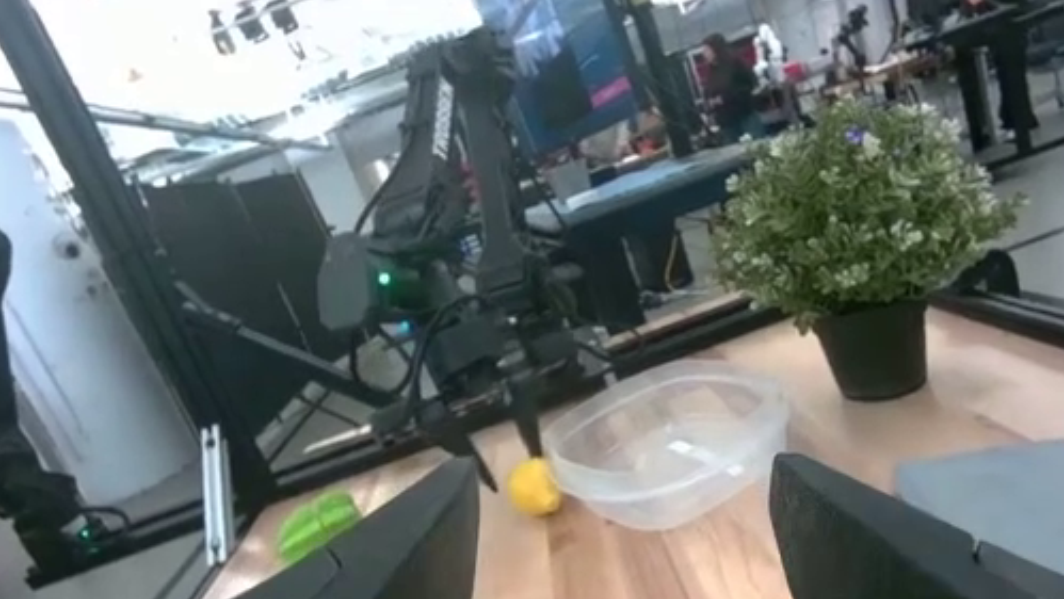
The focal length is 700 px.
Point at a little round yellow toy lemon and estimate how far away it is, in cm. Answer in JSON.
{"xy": [538, 497], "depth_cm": 52.2}
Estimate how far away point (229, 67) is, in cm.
392.8
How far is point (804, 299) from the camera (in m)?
0.475
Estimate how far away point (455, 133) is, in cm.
62.9
